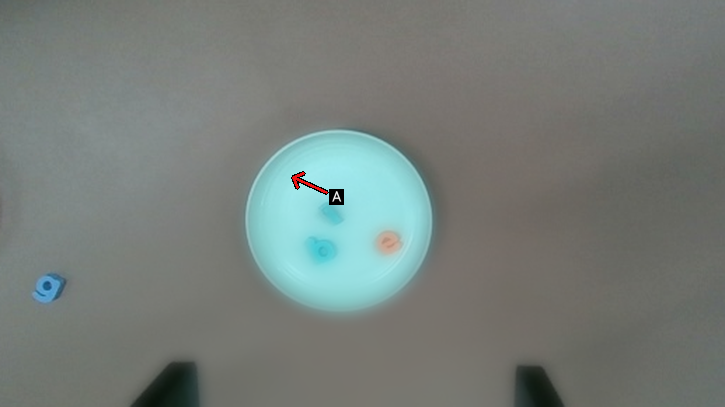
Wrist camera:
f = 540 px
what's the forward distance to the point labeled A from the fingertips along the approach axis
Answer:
43.0 cm
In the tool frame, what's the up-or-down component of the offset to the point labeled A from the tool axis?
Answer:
1.3 cm up
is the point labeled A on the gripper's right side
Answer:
no
